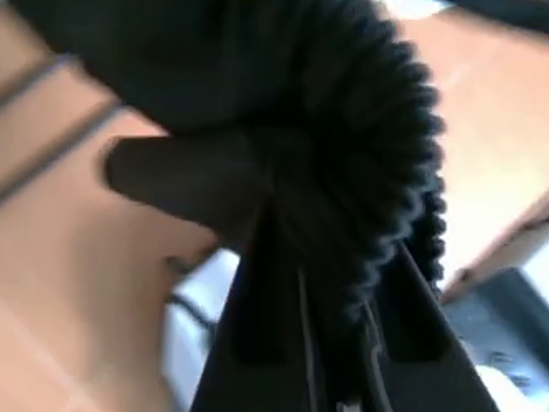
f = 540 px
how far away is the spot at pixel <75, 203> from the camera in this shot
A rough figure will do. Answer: approx. 1.23 m
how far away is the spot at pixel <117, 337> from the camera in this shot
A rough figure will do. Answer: approx. 1.23 m
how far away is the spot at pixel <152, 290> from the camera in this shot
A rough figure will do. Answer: approx. 1.25 m
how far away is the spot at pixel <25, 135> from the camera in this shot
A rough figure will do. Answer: approx. 1.21 m
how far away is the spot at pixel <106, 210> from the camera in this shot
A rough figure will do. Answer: approx. 1.24 m
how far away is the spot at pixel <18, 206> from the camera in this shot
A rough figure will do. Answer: approx. 1.20 m
